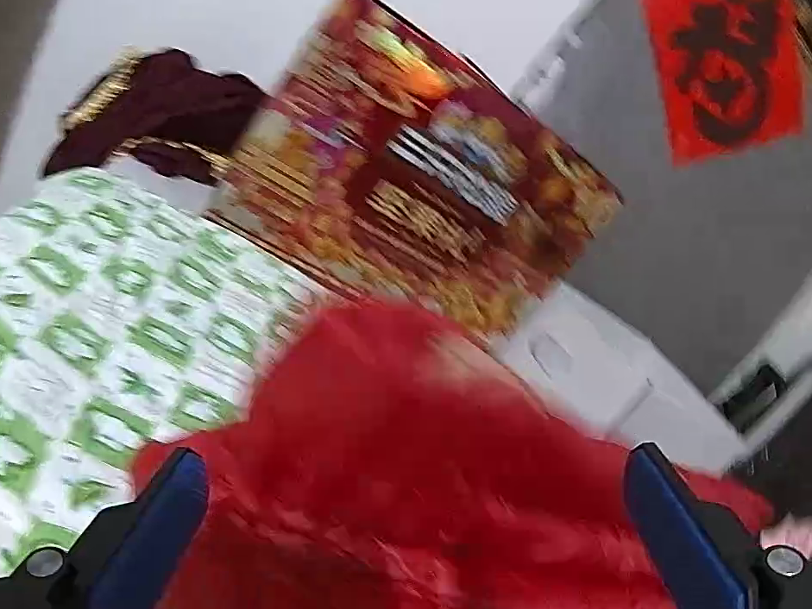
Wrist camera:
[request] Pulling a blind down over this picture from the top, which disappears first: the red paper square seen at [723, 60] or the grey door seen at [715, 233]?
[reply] the red paper square
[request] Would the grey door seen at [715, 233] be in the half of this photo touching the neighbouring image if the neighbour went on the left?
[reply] no
